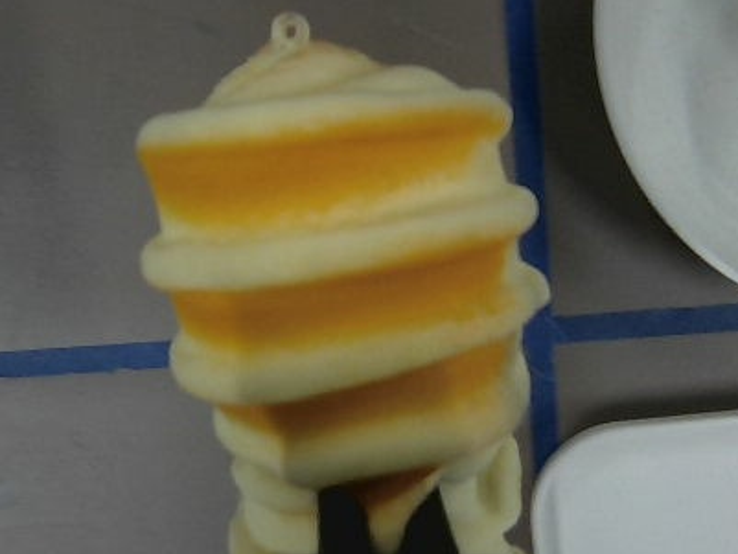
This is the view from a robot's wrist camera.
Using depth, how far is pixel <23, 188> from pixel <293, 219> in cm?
21.2 cm

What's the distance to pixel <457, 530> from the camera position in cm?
14.5 cm

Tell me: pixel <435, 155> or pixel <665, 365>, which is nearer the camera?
pixel <435, 155>

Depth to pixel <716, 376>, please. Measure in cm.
31.8 cm

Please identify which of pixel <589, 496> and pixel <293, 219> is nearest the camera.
pixel <293, 219>

